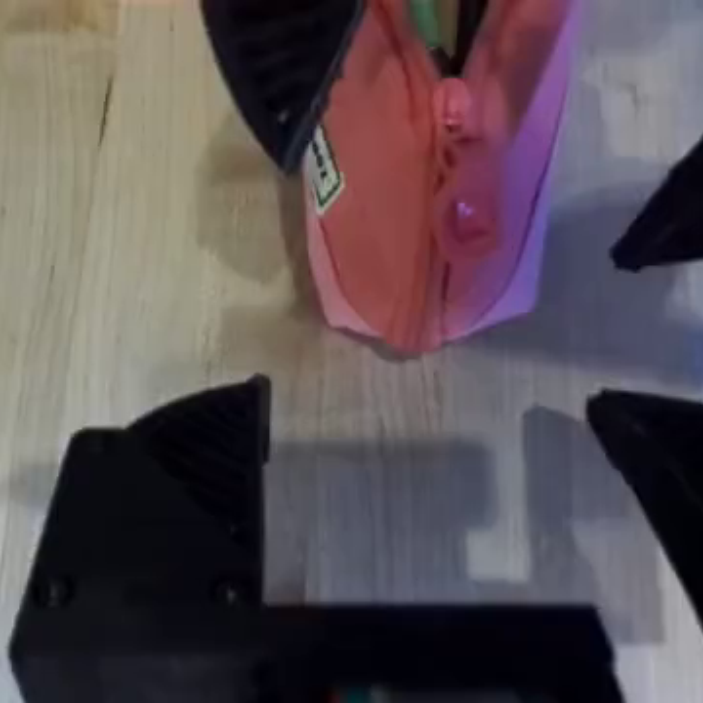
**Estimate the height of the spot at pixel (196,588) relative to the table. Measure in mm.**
150

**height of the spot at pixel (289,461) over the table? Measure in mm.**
0

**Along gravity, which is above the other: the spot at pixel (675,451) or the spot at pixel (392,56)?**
spot at pixel (675,451)

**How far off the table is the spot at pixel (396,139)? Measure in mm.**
81

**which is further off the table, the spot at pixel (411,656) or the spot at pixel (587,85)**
spot at pixel (411,656)

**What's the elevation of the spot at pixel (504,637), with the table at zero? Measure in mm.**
166

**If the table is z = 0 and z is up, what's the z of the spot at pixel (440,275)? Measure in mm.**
65

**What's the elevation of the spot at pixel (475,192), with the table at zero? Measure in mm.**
84

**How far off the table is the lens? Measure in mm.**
255

